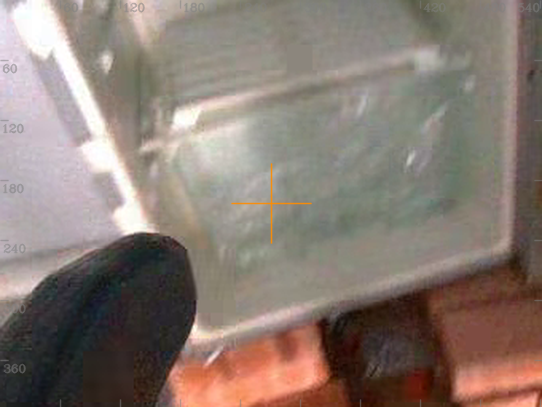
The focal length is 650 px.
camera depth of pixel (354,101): 74 cm
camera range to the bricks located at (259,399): 90 cm
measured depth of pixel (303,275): 84 cm
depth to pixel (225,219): 83 cm
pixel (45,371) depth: 7 cm
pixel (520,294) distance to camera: 80 cm
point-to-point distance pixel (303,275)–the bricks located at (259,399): 20 cm
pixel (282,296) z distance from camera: 82 cm
